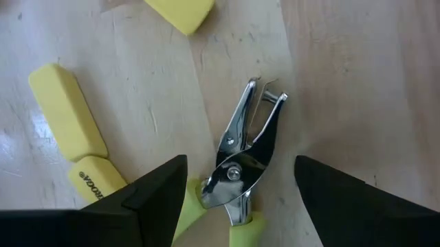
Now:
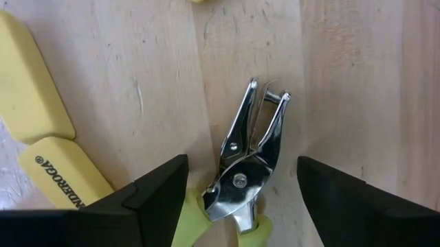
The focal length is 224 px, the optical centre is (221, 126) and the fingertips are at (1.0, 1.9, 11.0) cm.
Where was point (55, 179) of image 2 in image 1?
[93, 190]
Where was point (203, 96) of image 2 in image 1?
[205, 114]
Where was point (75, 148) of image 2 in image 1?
[107, 165]
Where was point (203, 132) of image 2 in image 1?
[207, 146]
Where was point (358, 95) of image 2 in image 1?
[355, 98]
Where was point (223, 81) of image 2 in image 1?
[220, 100]
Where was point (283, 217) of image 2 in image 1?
[284, 222]
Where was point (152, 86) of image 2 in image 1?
[162, 109]
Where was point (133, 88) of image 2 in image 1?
[148, 112]
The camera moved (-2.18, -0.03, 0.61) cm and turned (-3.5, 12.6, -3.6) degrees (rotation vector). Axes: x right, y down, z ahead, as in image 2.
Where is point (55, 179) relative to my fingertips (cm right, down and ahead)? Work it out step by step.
Same point in image 1: (93, 190)
Lens distortion: small
Without the rotation = (93, 190) rotated by (3.5, -12.6, 3.6) degrees = (16, 174)
Parallax in x = 16 - 55 = -39 px
Pixels from centre = 16 - 221 = -205 px
Depth = (focal length · move right - pixels from centre · move ahead) / parallax = (224 · (-2.18) - (-205) · 0.61) / (-39) = (-488.32 - (-125.05)) / (-39) = -363.27 / (-39) = 9.3 cm
Right of the camera = (x - centre x) · depth / focal length = (55 - 221) · 9.3 / 224 = -6.9 cm
Down from the camera = (y - centre y) · depth / focal length = (179 - 126) · 9.3 / 224 = 2.2 cm
Offset = (right, down, depth) - fingertips = (-6.9, 2.2, 9.3) - (1.0, 1.9, 11.0) = (-7.9, 0.3, -1.7) cm
Would the fingertips close on that exact spot? no
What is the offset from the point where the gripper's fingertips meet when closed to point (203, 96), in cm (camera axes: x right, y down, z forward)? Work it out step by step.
Same point in image 1: (205, 114)
Lens distortion: small
Without the rotation = (205, 114) rotated by (3.5, -12.6, 3.6) degrees = (155, 97)
Parallax in x = 155 - 203 = -48 px
Pixels from centre = 155 - 221 = -66 px
Depth = (focal length · move right - pixels from centre · move ahead) / parallax = (224 · (-2.18) - (-66) · 0.61) / (-48) = (-488.32 - (-40.26)) / (-48) = -448.06 / (-48) = 9.3 cm
Right of the camera = (x - centre x) · depth / focal length = (203 - 221) · 9.3 / 224 = -0.7 cm
Down from the camera = (y - centre y) · depth / focal length = (96 - 126) · 9.3 / 224 = -1.2 cm
Offset = (right, down, depth) - fingertips = (-0.7, -1.2, 9.3) - (1.0, 1.9, 11.0) = (-1.7, -3.1, -1.7) cm
Would the fingertips close on that exact spot? no
